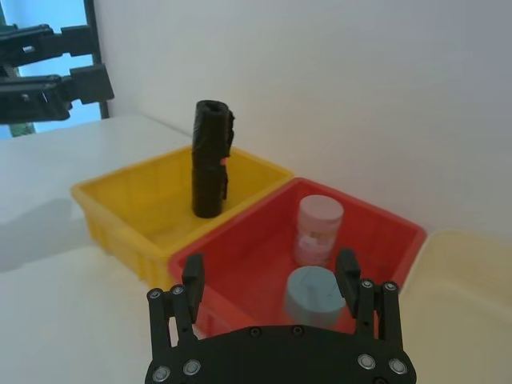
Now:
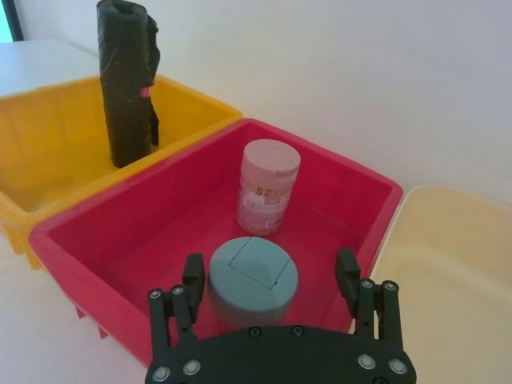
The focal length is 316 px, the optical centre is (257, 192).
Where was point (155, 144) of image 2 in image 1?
[224, 198]
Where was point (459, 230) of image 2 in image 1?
[479, 266]
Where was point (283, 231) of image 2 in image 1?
[330, 267]
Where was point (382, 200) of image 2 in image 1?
[411, 241]
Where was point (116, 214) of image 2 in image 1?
[212, 251]
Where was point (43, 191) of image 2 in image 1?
[148, 236]
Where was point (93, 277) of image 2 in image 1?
[211, 291]
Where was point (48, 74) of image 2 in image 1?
[135, 143]
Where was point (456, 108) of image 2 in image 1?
[467, 166]
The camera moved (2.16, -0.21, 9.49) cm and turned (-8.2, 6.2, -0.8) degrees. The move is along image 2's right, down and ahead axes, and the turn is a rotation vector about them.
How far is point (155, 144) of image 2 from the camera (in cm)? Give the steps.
Same point in image 1: (224, 198)
Lens distortion: small
With the camera's turn undone = (224, 198) rotated by (8.2, -6.2, 0.8) degrees = (189, 152)
Parallax in x = 189 - 155 = 34 px
Pixels from centre = 189 - 257 = -68 px
Depth = (focal length · move right - pixels from centre · move ahead) / parallax = (316 · 2.16 - (-68) · 9.49) / 34 = (682.56 - (-645.32)) / 34 = 1327.88 / 34 = 39.1 cm
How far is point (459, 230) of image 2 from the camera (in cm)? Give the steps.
Same point in image 1: (479, 266)
Lens distortion: small
With the camera's turn undone = (479, 266) rotated by (8.2, -6.2, 0.8) degrees = (427, 219)
Parallax in x = 427 - 459 = -32 px
Pixels from centre = 427 - 257 = 170 px
Depth = (focal length · move right - pixels from centre · move ahead) / parallax = (316 · 2.16 - 170 · 9.49) / (-32) = (682.56 - 1613.3) / (-32) = -930.74 / (-32) = 29.1 cm
